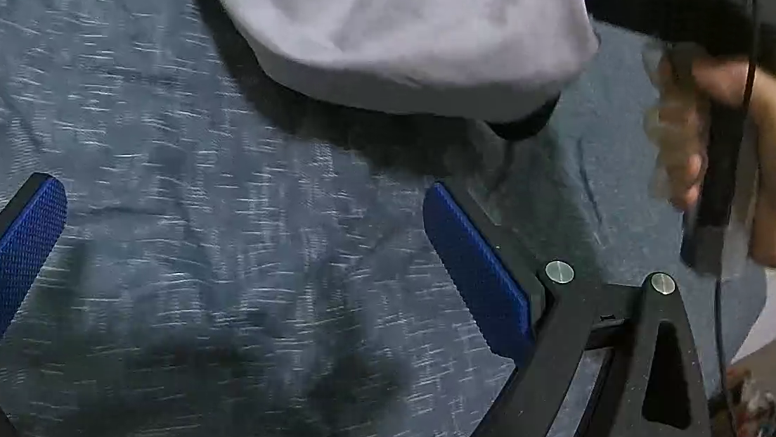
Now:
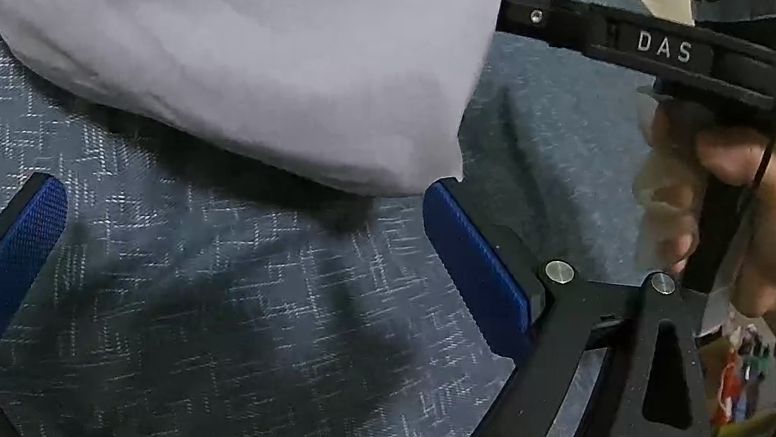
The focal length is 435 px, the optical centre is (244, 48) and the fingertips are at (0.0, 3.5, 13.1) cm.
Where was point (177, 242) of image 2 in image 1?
[378, 228]
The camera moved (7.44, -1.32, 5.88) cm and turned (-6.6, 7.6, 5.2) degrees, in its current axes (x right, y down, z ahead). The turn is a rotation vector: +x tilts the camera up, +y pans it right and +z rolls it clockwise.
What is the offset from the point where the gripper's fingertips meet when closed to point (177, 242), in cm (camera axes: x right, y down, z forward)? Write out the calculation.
Same point in image 1: (378, 228)
Lens distortion: too large to triangulate
Depth by eye ≈ 15.7 cm
Right of the camera ≈ -2.6 cm
Down from the camera ≈ 7.6 cm
Offset = (right, down, depth) - fingertips = (-2.6, 7.6, 15.7) - (0.0, 3.5, 13.1) = (-2.6, 4.1, 2.6) cm
Between the fingers? no
